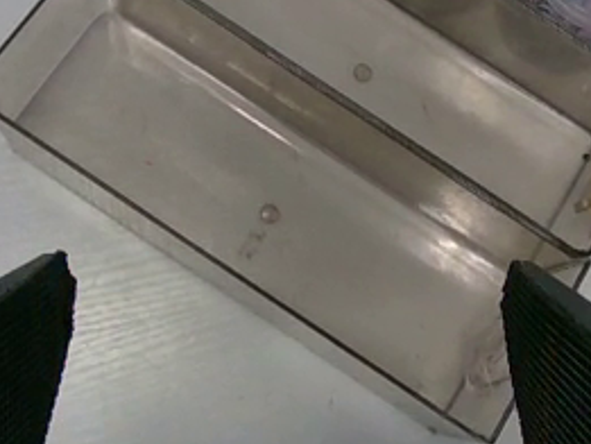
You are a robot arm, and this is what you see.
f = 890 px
How far off is the point at x=383, y=383 from whoever took this picture in inches? Leave out the unit.
13.5
Let me know the depth of the point at x=358, y=257. Measure in inches. Leave out the unit.
15.1
how far is it the point at x=358, y=257 to the point at x=392, y=361
Measure in inches. Leave out the unit.
1.8
Report the depth value at the point at x=454, y=87. Measure in inches. Leave out the unit.
16.0
How far is the point at x=392, y=361 from me, looking through this camera in inches? Leave out the unit.
14.8
Depth reading at the point at x=404, y=112 in inches? Leave out the unit.
15.8
